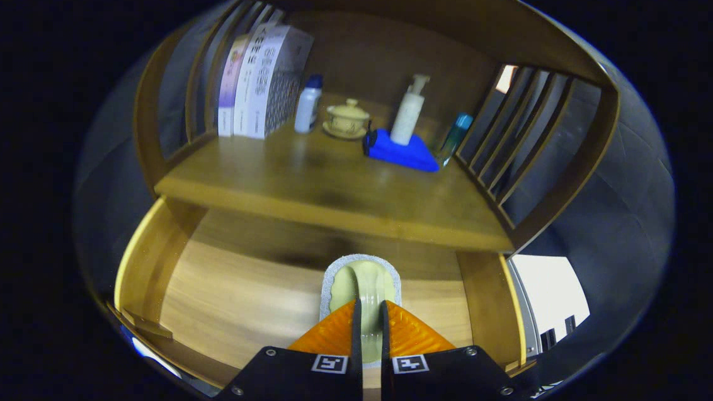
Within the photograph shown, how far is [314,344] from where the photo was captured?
0.249ft

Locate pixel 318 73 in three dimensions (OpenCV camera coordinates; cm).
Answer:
(-9.1, -33.0, 37.3)

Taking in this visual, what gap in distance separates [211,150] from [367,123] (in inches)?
13.10

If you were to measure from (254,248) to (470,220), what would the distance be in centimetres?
32.8

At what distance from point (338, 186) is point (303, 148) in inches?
4.76

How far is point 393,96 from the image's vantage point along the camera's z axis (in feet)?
1.35

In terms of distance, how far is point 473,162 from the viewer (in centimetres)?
40.4

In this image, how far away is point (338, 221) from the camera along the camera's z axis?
214mm

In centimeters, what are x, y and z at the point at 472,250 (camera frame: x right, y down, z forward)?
(14.8, 7.1, 22.7)

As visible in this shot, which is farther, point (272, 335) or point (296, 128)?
point (296, 128)

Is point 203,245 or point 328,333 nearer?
point 328,333

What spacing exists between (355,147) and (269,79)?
0.692ft

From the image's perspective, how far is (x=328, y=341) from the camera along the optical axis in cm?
7.9

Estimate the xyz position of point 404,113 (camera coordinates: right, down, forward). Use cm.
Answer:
(8.9, -19.8, 36.5)

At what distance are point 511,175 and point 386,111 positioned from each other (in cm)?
31.5

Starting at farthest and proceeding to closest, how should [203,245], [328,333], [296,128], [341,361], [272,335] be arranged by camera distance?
[296,128] > [203,245] > [272,335] > [328,333] > [341,361]

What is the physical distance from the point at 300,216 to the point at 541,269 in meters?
0.65

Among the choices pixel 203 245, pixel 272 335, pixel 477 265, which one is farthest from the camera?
pixel 477 265

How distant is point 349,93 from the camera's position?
412 mm

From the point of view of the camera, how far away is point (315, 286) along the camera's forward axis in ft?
0.85

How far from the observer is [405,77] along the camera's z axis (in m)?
0.38

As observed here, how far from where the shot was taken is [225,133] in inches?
11.99

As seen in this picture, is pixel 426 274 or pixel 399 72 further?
pixel 399 72
